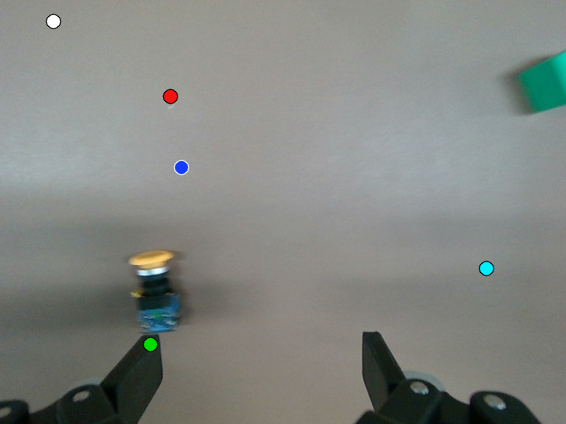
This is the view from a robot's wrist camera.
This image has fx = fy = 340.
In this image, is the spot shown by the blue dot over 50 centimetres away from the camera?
No
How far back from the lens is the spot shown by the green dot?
13.7 centimetres
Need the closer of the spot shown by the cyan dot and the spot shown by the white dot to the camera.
The spot shown by the white dot
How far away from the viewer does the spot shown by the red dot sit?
35.2 centimetres
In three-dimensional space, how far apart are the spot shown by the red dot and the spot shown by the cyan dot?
39.9 centimetres
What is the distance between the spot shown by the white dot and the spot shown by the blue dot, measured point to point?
18.9 centimetres
